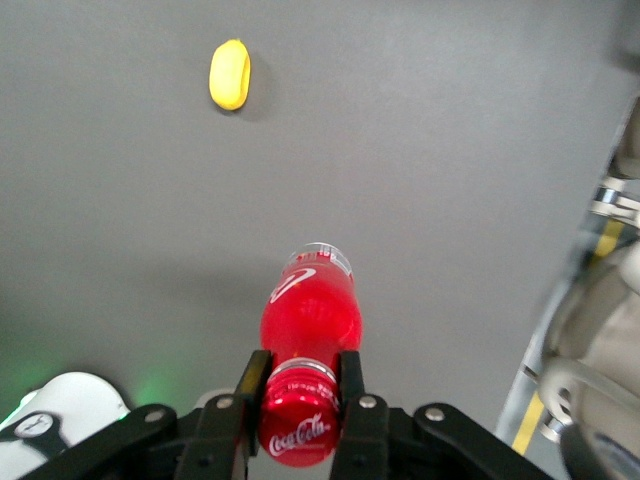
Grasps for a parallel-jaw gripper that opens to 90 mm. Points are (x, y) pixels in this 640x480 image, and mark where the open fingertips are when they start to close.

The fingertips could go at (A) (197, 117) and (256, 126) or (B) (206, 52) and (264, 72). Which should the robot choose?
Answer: B

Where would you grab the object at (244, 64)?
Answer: [[208, 73], [257, 81]]

